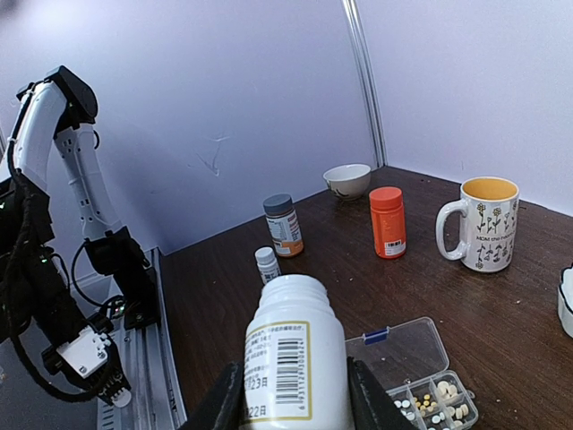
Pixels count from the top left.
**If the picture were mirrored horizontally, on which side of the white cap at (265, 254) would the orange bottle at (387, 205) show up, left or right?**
left

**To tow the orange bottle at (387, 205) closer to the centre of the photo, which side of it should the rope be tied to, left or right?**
left

